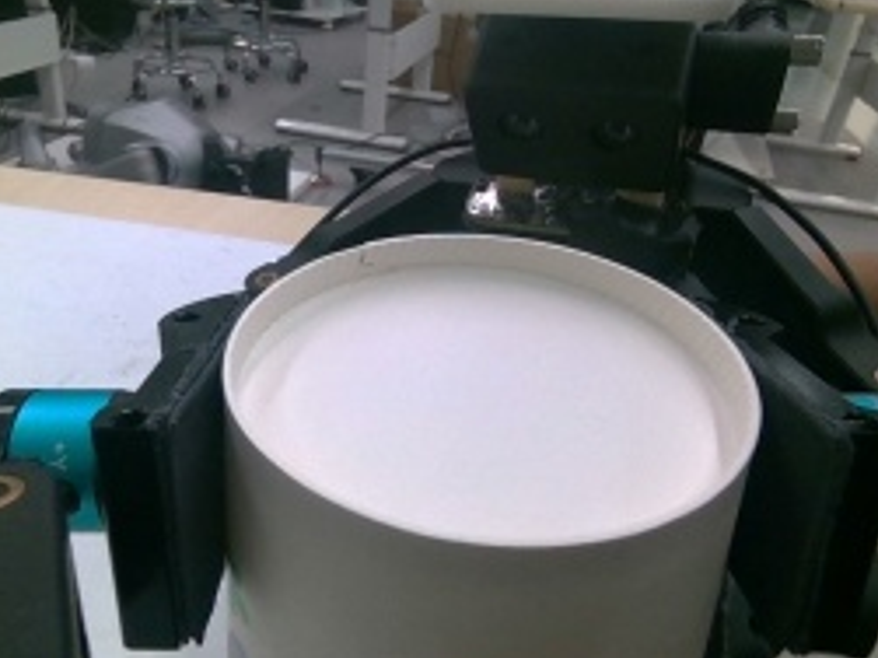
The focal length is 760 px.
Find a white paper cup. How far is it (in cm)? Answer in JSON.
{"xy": [491, 404], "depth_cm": 8.1}
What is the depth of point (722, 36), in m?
0.135
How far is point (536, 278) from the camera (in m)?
0.102
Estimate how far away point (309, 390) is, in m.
0.083
